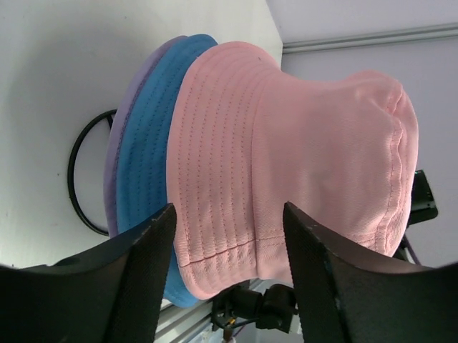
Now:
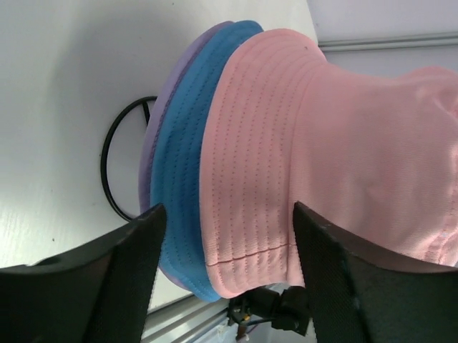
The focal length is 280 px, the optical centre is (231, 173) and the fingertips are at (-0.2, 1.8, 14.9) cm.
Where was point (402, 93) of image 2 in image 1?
[343, 95]
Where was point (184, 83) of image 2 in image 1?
[143, 96]
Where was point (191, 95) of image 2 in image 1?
[150, 107]
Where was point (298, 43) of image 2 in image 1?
[251, 54]
